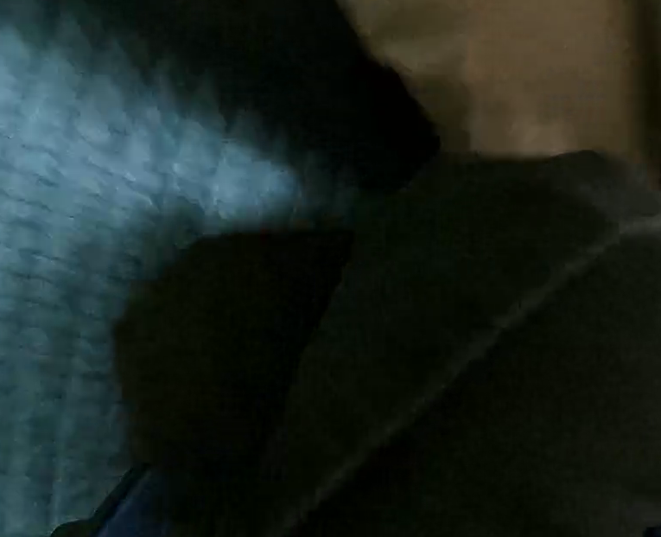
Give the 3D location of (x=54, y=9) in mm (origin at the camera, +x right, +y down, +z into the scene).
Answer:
(-80, -75, 124)

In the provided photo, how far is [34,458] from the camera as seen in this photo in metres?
0.140

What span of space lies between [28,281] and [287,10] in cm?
12.2

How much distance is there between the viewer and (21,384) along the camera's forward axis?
13.6 cm

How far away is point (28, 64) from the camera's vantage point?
0.123 m

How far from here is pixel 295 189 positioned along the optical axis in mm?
196

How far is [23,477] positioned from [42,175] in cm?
9.1

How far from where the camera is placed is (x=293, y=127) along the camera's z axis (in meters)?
0.190

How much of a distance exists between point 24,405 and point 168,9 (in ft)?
0.415

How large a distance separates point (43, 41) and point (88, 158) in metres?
0.038

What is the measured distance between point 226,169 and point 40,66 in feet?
0.238

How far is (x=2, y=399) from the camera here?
13.2 centimetres

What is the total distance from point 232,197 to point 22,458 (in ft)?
0.361

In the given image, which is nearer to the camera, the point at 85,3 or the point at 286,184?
the point at 85,3

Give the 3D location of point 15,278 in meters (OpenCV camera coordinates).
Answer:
(-0.090, 0.001, 0.132)

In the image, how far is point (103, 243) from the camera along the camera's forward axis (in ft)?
0.491

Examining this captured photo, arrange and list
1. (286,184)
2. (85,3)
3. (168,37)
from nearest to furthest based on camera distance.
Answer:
(85,3) → (168,37) → (286,184)

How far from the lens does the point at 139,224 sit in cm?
15.7

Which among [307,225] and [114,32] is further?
[307,225]

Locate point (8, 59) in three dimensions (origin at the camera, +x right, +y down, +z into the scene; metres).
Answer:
(-0.089, -0.059, 0.118)

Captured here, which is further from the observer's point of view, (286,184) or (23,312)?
(286,184)

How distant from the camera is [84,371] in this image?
151mm

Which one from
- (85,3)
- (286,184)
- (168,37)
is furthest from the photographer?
(286,184)
